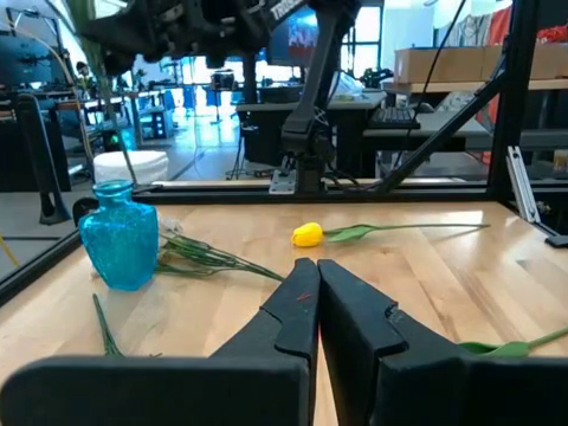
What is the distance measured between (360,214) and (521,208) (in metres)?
0.28

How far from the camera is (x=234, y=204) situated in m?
0.77

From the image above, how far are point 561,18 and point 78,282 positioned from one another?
3019mm

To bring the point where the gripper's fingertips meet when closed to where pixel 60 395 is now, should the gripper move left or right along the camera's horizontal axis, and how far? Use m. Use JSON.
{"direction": "left", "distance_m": 0.030}

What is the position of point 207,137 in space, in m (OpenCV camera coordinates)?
(-1.005, -0.986, 5.043)

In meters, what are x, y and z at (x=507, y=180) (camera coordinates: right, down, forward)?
(0.420, -0.061, 0.721)

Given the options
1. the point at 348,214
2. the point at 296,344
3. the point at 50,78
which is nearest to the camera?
the point at 296,344

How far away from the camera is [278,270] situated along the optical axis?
506mm

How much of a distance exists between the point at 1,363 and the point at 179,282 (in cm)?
19.3

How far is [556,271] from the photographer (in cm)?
47.9

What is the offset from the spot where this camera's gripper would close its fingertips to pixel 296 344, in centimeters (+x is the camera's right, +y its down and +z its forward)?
(-0.7, 0.1, -4.8)

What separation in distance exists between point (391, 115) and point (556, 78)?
140.5 centimetres

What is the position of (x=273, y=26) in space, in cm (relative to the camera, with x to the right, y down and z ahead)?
(-1.6, -29.4, 60.5)

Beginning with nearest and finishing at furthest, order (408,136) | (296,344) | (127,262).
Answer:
(296,344), (127,262), (408,136)

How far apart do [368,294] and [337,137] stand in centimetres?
115.9

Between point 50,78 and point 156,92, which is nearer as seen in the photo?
point 50,78

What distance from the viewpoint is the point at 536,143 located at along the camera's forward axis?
6.487 feet

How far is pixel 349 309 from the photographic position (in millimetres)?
76

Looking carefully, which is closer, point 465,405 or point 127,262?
point 465,405

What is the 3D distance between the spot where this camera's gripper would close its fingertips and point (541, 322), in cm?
38.4

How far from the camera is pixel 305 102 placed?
2.350ft

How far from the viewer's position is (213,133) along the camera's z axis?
5.08 m

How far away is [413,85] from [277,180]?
65.42 inches

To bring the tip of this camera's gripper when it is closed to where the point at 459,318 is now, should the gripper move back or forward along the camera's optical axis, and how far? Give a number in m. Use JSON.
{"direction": "forward", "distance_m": 0.286}

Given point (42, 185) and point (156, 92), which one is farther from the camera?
point (156, 92)

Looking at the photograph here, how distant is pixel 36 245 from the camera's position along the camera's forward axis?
2.76 m

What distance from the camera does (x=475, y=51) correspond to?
2069 millimetres
